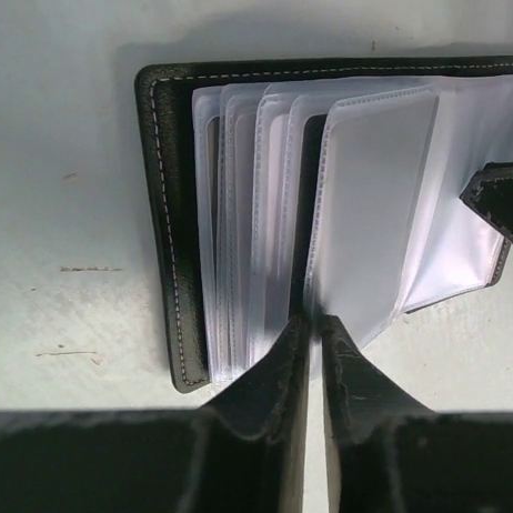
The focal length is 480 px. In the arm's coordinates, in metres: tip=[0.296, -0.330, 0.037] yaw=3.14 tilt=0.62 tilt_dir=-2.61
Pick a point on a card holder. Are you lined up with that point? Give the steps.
Card holder: at (169, 82)
Spot straight below the gripper: (276, 283)
Offset right in the image ≈ -0.027 m
Offset up in the image ≈ 0.072 m
Image right, in the arm's axes = (cos(yaw), sin(yaw)) = (cos(3.14), sin(3.14)) = (-1.000, 0.002)
Image up, in the arm's axes = (-sin(yaw), cos(yaw)) = (-0.002, -1.000)
Move = offset right × image right + offset up × image up = -0.027 × (-1.000, 0.002) + 0.072 × (-0.002, -1.000) = (0.027, -0.072) m
Target = tip + move = (0.296, -0.330) + (0.027, -0.072) = (0.323, -0.402) m
Length of the move = √(0.027² + (-0.072)²) = 0.077 m
Lined up (within 0.02 m)? 0.077 ≥ 0.02, so no
